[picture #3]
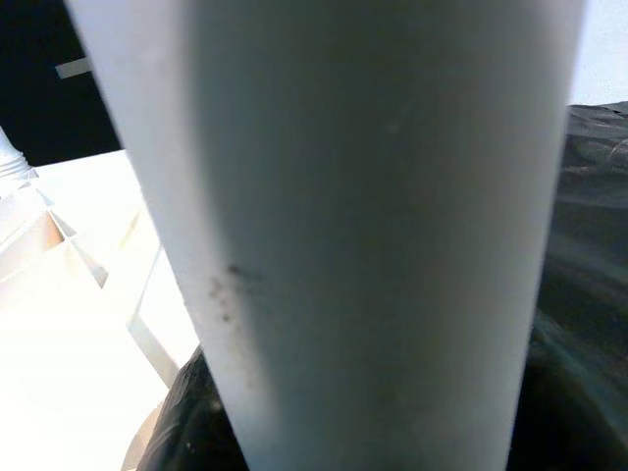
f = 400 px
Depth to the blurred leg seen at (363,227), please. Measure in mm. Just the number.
45

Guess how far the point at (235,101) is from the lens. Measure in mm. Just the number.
42

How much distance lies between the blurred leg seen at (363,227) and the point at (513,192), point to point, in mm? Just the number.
38

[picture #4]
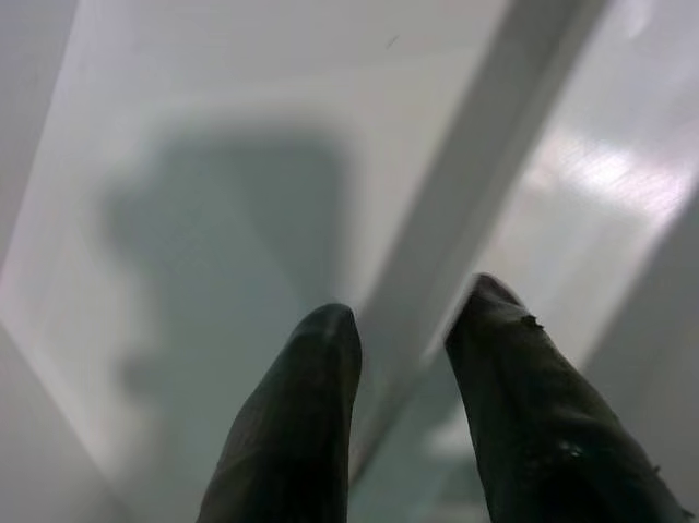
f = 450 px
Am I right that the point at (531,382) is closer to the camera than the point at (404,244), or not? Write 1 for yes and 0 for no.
1

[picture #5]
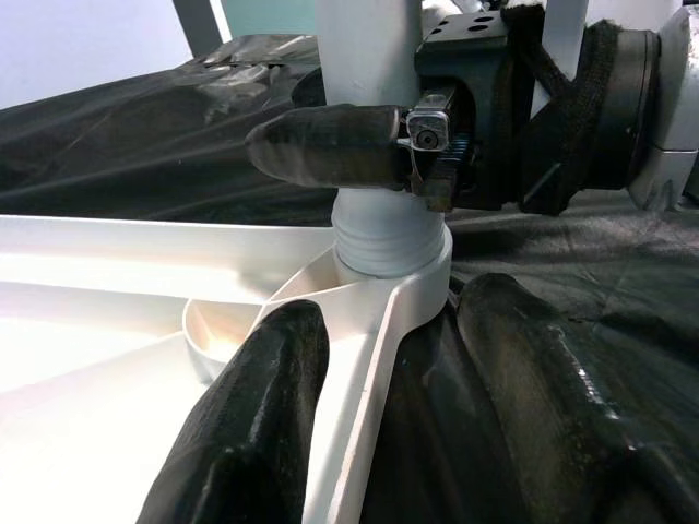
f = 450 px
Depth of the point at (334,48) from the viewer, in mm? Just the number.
138

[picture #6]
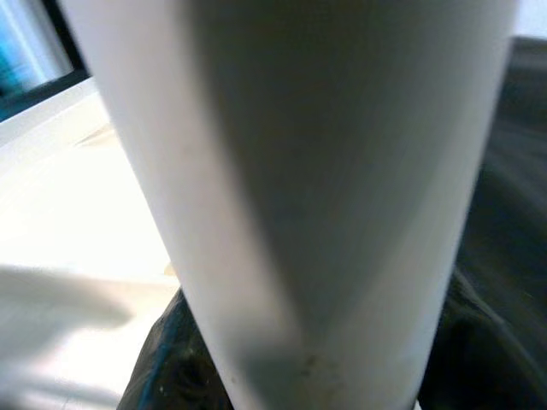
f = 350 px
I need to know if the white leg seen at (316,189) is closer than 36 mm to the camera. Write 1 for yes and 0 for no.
0

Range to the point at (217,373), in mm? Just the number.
62

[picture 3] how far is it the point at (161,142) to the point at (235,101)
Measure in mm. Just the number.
13

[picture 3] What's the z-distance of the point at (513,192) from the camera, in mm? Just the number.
69

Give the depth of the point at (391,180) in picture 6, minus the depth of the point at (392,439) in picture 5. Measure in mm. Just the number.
-111

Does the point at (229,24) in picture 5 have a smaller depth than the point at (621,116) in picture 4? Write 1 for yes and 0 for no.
0

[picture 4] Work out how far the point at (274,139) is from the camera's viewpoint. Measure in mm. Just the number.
123

